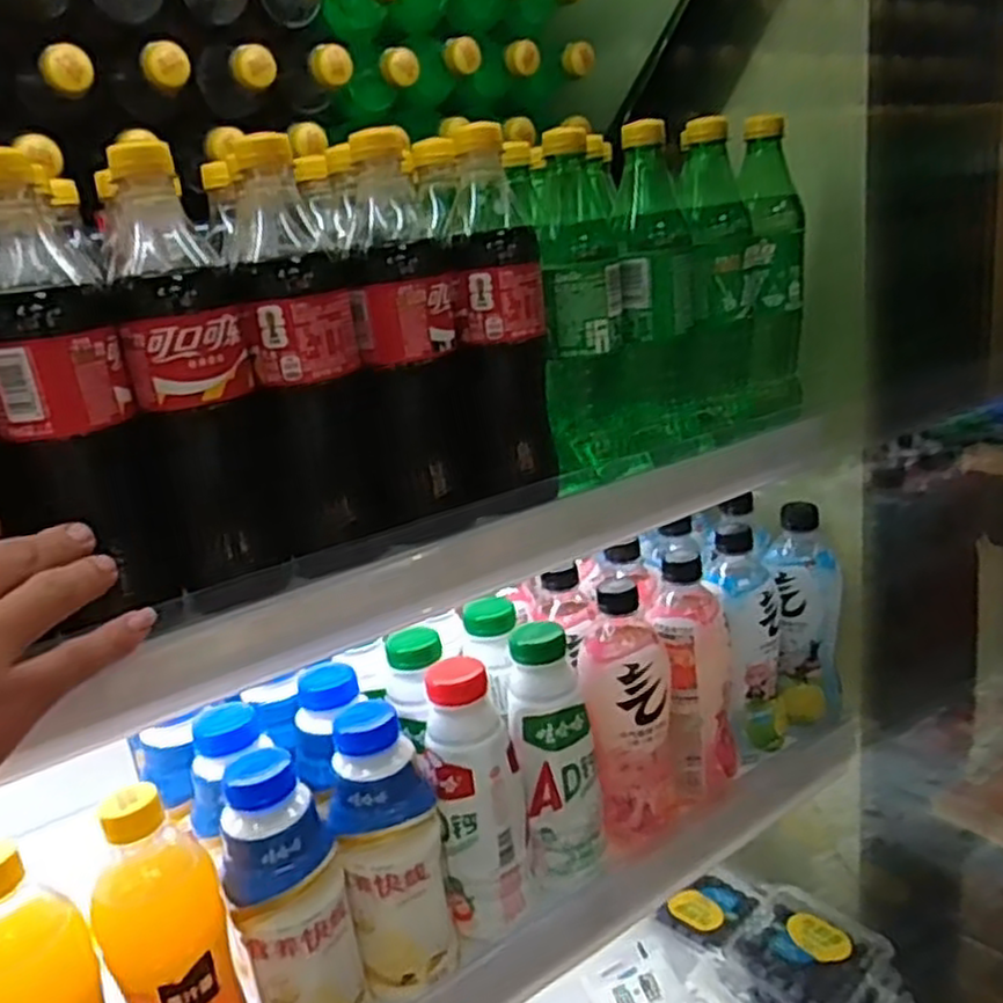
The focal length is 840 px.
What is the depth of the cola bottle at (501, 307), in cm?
54.3
